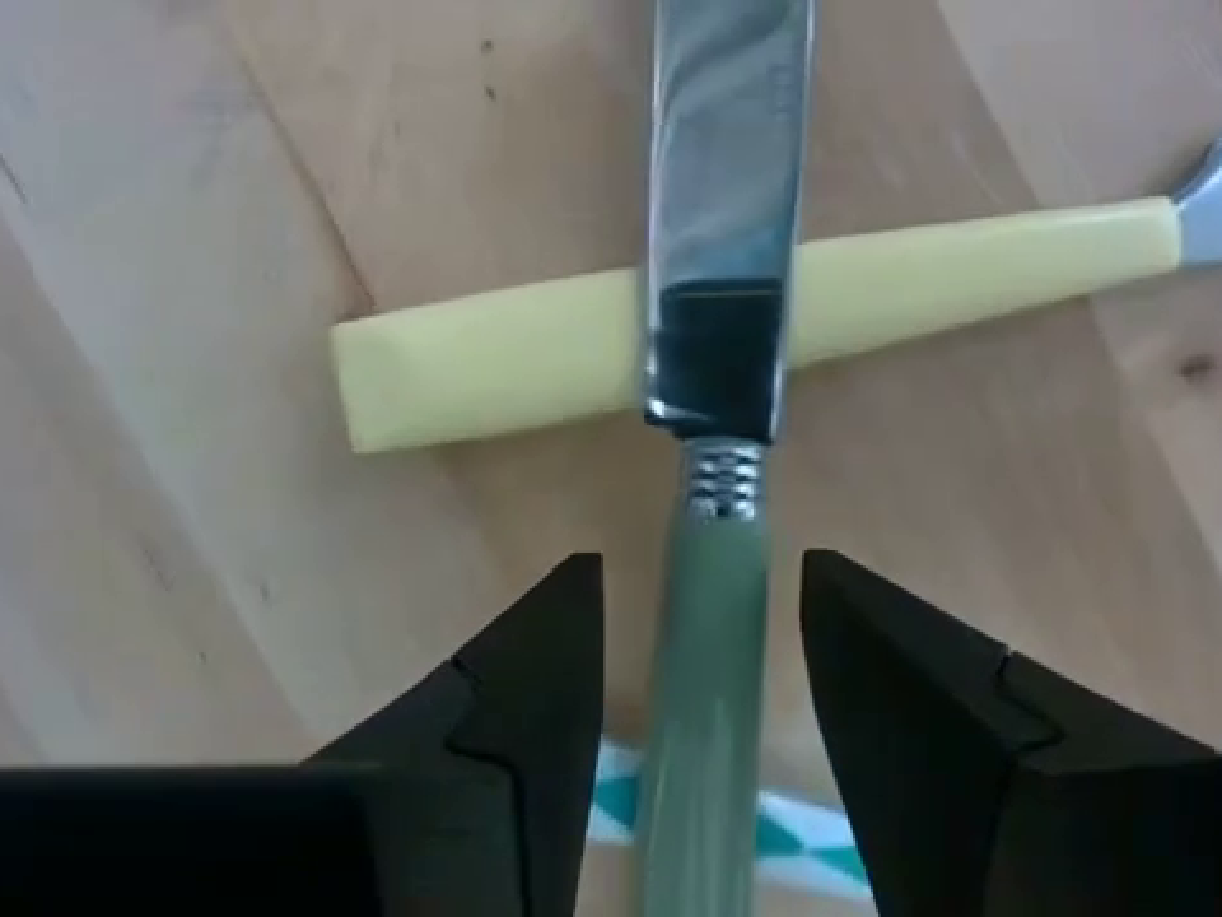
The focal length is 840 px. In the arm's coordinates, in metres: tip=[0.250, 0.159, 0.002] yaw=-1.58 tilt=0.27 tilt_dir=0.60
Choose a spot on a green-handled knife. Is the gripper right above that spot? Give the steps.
Green-handled knife: pixel (701, 668)
Going straight down, the gripper lands at: (721, 595)
Error right in the image ~ -0.002 m
Error up in the image ~ -0.009 m
Image right, in the arm's axes = (cos(yaw), sin(yaw)) = (cos(-1.58), sin(-1.58)) = (-0.009, -1.000)
Image up, in the arm's axes = (-sin(yaw), cos(yaw)) = (1.000, -0.009)
Move = error right * image right + error up * image up = -0.002 * (-0.009, -1.000) + (-0.009) * (1.000, -0.009) = (-0.009, 0.002) m
New position = tip + move = (0.250, 0.159) + (-0.009, 0.002) = (0.241, 0.161) m
Length of the move = sqrt((-0.009)**2 + 0.002**2) = 0.009 m
Lined up (within 0.02 m)? 0.009 < 0.02, so yes
